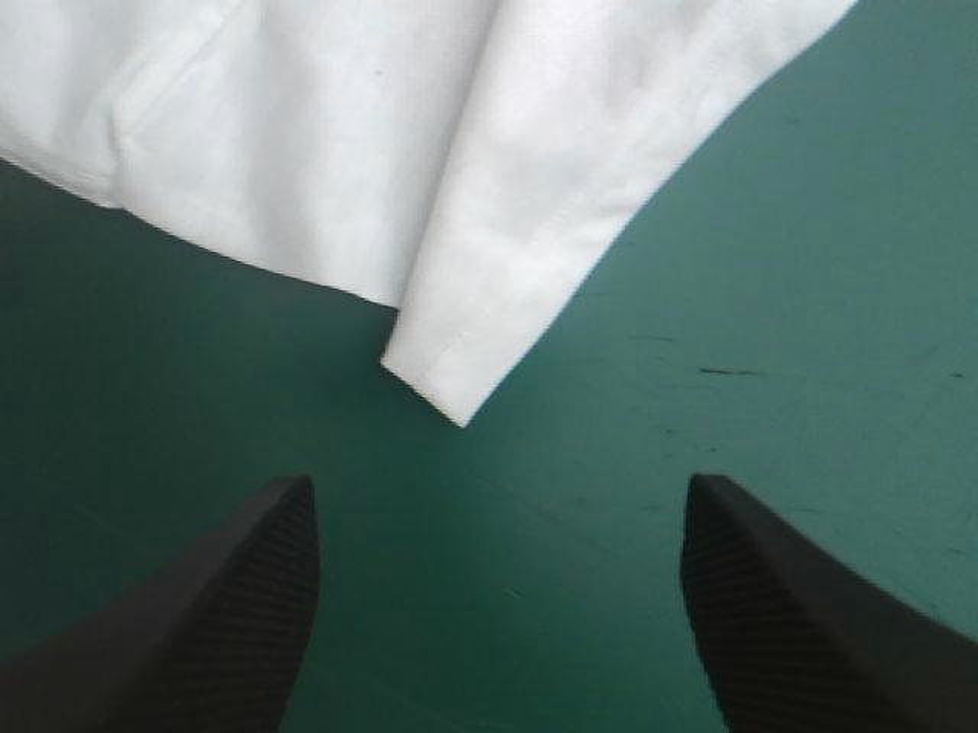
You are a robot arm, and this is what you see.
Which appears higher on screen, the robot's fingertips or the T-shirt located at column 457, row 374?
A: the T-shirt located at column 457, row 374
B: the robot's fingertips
A
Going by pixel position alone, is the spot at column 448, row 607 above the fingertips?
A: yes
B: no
B
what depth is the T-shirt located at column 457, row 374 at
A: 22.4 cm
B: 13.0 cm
A
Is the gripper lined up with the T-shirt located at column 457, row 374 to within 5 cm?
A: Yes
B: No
A
